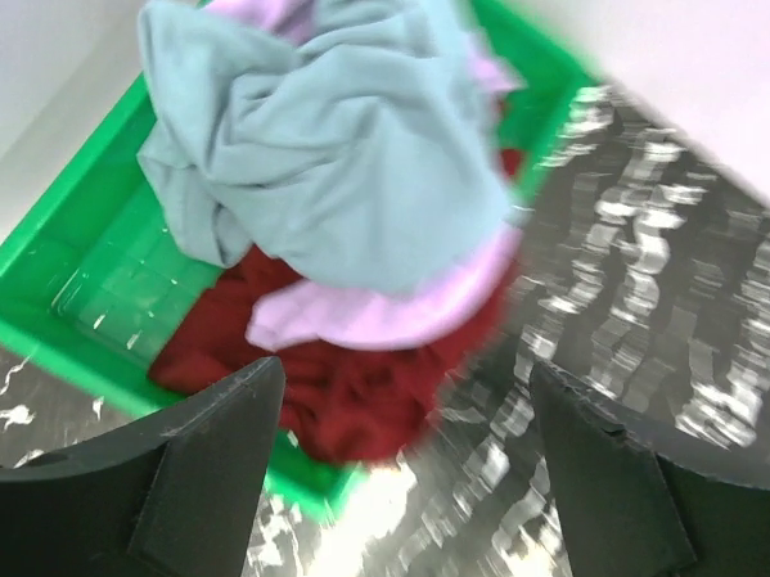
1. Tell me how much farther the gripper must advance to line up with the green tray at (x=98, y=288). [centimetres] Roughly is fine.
15 centimetres
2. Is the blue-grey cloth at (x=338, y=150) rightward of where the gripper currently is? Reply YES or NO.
NO
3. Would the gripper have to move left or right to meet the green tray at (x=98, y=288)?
left
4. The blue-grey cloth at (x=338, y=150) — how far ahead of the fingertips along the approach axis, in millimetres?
165 millimetres
